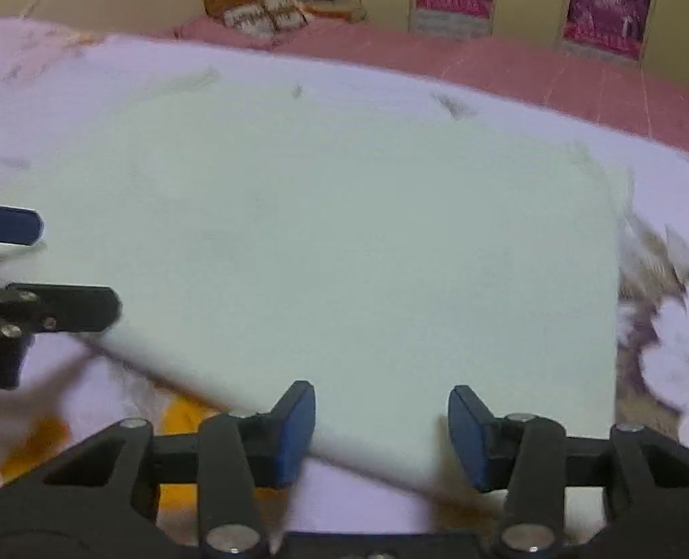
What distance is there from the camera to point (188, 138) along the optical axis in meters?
0.347

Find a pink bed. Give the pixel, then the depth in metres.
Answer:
(497,70), 1.374 metres

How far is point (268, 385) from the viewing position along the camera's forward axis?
17.8 cm

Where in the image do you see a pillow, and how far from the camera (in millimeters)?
[262, 13], 1767 millimeters

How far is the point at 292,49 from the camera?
166.9 cm

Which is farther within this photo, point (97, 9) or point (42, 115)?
point (97, 9)

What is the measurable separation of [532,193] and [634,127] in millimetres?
1112

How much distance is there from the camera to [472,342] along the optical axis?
0.651 ft

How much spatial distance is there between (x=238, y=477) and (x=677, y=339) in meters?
0.219

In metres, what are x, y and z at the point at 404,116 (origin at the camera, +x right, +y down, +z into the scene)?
(0.045, -0.128, 0.377)

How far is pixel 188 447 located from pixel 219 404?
0.298ft

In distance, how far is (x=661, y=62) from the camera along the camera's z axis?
1935 mm

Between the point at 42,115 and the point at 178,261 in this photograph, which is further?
the point at 42,115

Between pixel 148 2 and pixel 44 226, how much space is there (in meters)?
1.632

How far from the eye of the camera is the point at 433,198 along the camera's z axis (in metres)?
0.282

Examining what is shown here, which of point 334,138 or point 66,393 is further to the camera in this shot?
point 334,138

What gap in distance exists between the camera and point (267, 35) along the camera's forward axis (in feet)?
5.757

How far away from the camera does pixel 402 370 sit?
18.3 cm

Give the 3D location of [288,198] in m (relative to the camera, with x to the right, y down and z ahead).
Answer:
(-0.033, -0.046, 0.285)
